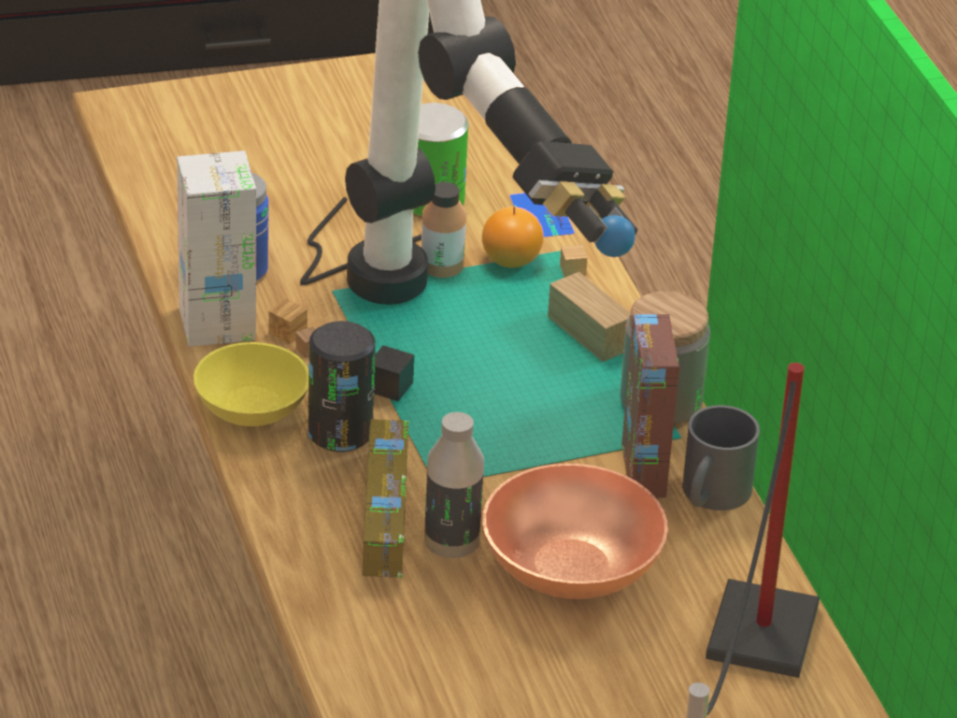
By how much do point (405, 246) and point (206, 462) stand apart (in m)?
0.954

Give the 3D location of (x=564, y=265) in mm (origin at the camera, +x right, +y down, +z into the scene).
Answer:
(94, -102, 3577)

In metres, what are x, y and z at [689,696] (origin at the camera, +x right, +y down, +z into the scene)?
(0.167, 0.267, 2.615)

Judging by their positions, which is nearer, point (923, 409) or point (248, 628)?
point (923, 409)

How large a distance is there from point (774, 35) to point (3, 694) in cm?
122.8

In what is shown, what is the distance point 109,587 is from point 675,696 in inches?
50.72

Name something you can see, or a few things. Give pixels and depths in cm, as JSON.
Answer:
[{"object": "bottle", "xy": [454, 490], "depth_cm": 315.9}]

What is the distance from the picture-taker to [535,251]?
357.2cm

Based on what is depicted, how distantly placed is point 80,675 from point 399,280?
32.31 inches

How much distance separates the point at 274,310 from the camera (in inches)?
136.60

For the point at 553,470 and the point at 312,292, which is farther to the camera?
the point at 312,292

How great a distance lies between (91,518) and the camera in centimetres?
428.7

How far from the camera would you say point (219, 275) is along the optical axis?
3413mm

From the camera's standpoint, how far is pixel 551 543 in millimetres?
3228

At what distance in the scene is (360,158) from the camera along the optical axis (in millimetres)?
3756

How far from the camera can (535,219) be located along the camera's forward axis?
140.91 inches

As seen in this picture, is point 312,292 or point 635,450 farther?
point 312,292

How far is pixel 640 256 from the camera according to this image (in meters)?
4.805
